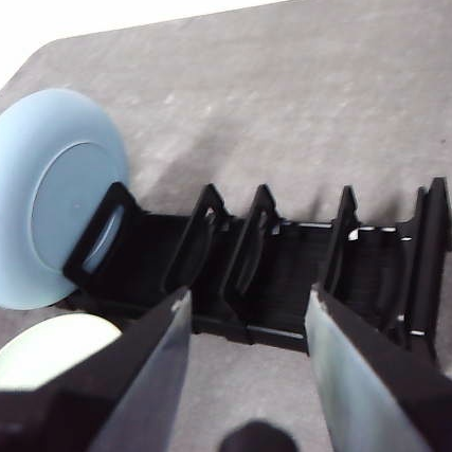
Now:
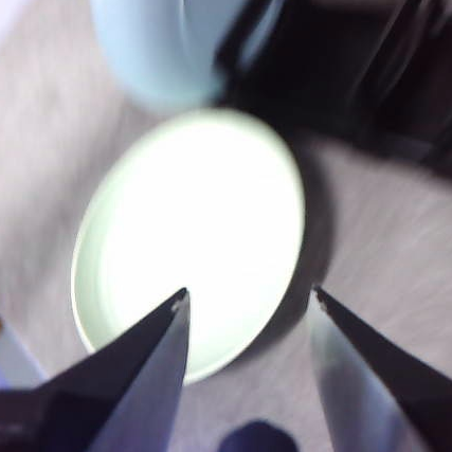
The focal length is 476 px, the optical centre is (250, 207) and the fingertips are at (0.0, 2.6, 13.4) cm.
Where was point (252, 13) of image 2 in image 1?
[92, 236]
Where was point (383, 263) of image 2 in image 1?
[203, 411]
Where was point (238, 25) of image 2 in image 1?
[81, 246]
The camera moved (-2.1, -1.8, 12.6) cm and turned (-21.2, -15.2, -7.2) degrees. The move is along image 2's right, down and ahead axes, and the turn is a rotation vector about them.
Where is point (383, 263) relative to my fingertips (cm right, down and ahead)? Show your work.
Same point in image 1: (203, 411)
Lens distortion: small
Without the rotation = (203, 411) rotated by (21.2, 15.2, 7.2) degrees = (317, 224)
Shift in x = 317 - 383 = -66 px
Pixels from centre = 317 - 250 = 67 px
Depth = (focal length * move right - pixels from centre * move ahead) / shift = (476 * (-2.1) - 67 * 12.6) / (-66) = (-999.6 - 844.2) / (-66) = -1843.8 / (-66) = 27.9 cm
Right of the camera = (x - centre x) * depth / focal length = (383 - 250) * 27.9 / 476 = 7.8 cm
Down from the camera = (y - centre y) * depth / focal length = (263 - 207) * 27.9 / 476 = 3.3 cm
From the fingertips = (right, down, depth) - fingertips = (7.8, 3.3, 27.9) - (0.0, 2.6, 13.4) = (7.8, 0.7, 14.5) cm
Between the fingers? no
